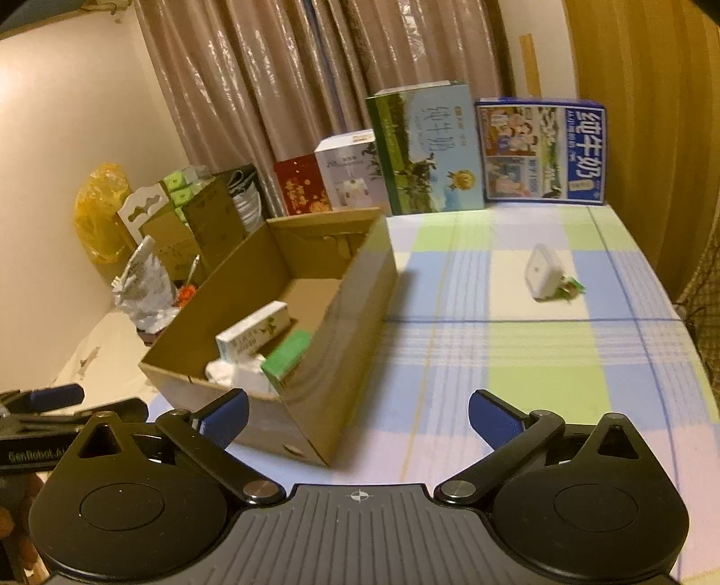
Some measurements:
Depth-wise, of point x=266, y=392 and point x=591, y=237, the nearer is point x=266, y=392.
Point x=502, y=259 sits 53.2 cm from the camera.
The distance from the camera to point x=103, y=138 is 125.6 cm.
The Euclidean distance from point x=591, y=237 to point x=533, y=76 measures 68.2 cm.
